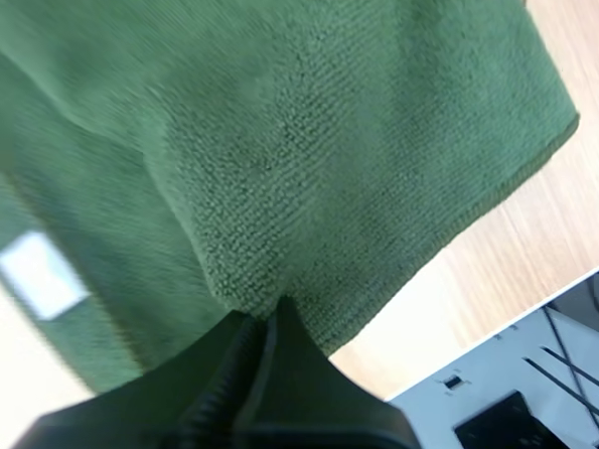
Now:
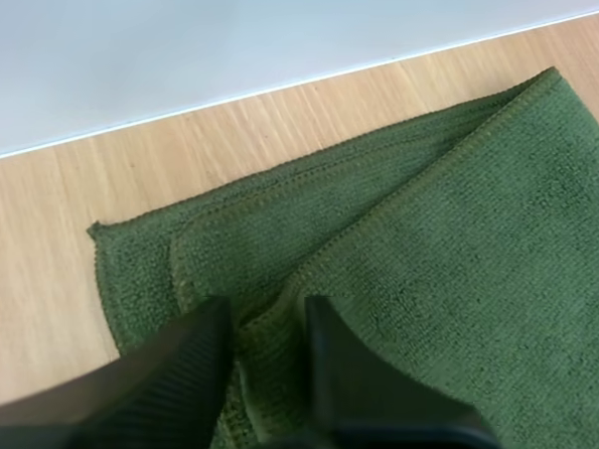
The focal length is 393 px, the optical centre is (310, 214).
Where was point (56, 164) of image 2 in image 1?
out of view
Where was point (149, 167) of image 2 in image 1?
out of view
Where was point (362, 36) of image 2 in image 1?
out of view
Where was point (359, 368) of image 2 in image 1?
on the gripper
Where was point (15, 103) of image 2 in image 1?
out of view
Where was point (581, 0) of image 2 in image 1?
out of view
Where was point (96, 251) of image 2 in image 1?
out of view
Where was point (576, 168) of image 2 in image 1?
out of view
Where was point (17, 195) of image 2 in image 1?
out of view
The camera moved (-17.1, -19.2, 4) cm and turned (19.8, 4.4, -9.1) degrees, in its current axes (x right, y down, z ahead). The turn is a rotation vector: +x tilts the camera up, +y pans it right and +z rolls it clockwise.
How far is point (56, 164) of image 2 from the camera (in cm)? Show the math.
Match in image 1: out of view, so can't triangulate
Depth ≈ 13.7 cm
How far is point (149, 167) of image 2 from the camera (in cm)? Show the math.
Match in image 1: out of view, so can't triangulate
Depth ≈ 14.4 cm
